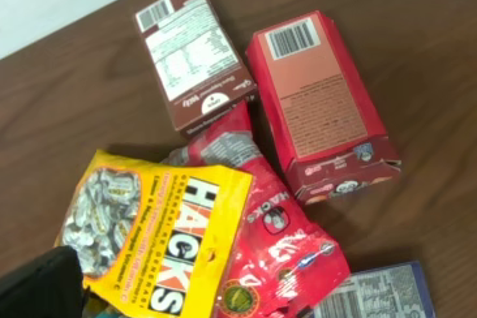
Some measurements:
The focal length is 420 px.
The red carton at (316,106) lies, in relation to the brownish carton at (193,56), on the right side of it in the image.
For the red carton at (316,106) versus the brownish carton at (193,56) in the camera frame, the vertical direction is down.
